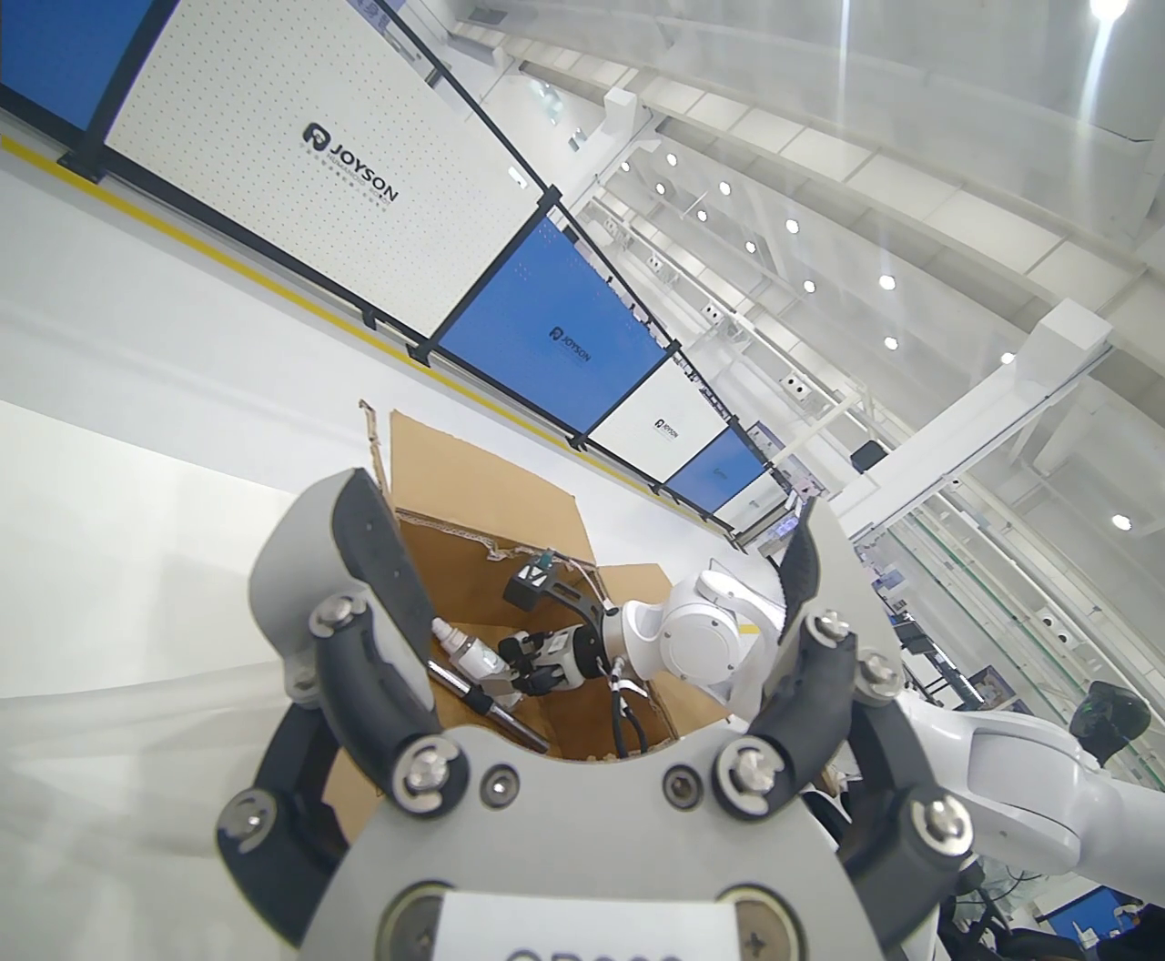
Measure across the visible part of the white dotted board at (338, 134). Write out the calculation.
Real size ≈ 93.5 cm
Opposite edges: (273, 244), (391, 47)
Apparent size = √((391 − 273)² + (244 − 47)²) = 230 px
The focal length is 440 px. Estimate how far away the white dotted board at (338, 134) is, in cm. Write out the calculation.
Distance from the camera = focal length × real size / apparent size = 440 × 93.5 / 230 = 178.9 cm
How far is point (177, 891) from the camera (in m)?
0.238
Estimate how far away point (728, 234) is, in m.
8.548
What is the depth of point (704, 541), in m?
5.092
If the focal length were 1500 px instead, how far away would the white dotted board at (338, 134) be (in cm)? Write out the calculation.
Distance from the camera = focal length × real size / apparent size = 1500 × 93.5 / 230 = 609.8 cm
